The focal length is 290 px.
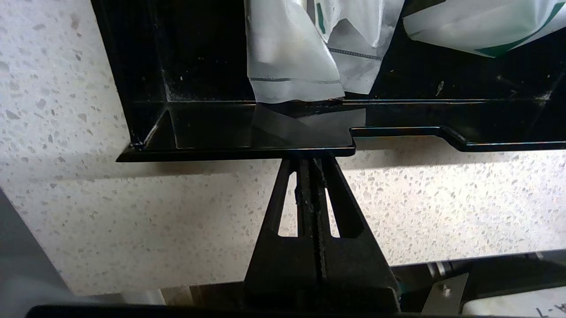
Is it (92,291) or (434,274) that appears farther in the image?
(434,274)

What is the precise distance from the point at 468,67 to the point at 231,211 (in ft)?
0.514

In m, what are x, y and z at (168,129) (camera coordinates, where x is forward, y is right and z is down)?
(0.114, -0.045, -0.013)

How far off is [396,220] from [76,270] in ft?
0.774

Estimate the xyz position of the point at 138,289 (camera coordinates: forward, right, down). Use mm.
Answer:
(225, -113, 99)

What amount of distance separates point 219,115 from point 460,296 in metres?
0.398

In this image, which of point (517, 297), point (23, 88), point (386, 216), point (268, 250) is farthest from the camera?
point (517, 297)

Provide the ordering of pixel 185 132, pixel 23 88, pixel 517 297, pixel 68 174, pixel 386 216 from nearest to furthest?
pixel 185 132, pixel 23 88, pixel 68 174, pixel 386 216, pixel 517 297

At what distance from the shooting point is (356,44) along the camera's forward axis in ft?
0.417

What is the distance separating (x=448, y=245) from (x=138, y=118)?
24.6 cm

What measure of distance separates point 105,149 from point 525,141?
0.656 ft

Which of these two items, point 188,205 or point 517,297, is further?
point 517,297

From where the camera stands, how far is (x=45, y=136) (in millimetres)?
150

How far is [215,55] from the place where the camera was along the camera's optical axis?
0.131m

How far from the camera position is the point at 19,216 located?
0.581ft

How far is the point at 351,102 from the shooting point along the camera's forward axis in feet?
0.468

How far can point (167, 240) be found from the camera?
0.656ft

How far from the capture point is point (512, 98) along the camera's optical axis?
0.494 feet

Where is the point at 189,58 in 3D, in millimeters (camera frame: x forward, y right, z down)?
(130, -42, -47)

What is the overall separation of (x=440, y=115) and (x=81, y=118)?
0.177m

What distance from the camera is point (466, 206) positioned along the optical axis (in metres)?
0.215

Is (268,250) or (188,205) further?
(188,205)

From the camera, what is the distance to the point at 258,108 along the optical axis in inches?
5.38
